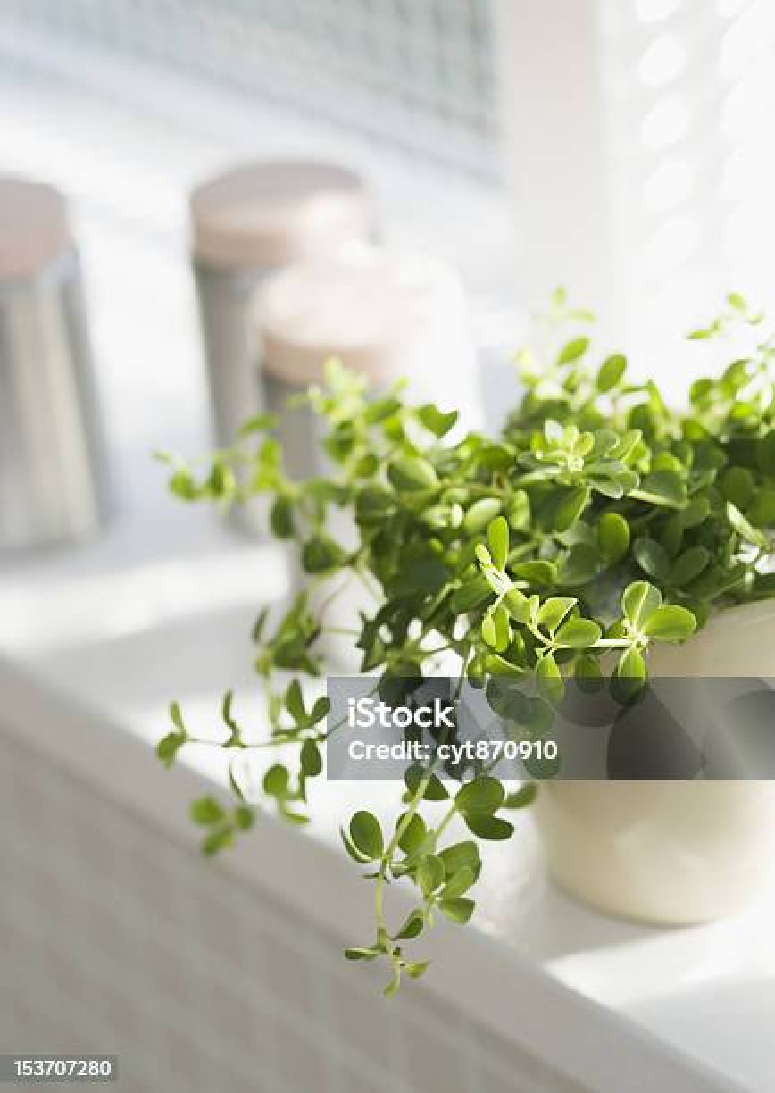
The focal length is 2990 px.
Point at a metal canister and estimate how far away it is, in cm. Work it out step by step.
Pixel: (370, 343)
Endpoints: (331, 658), (381, 250)
Apparent size = sqrt((381 - 331)^2 + (658 - 250)^2) = 411 px
Real size: about 15.0 cm
Distance from the camera = focal length * real size / apparent size = 2990 * 15.0 / 411 = 109.1 cm
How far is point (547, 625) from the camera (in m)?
0.85
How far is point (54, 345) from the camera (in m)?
1.20
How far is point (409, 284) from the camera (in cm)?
111.2
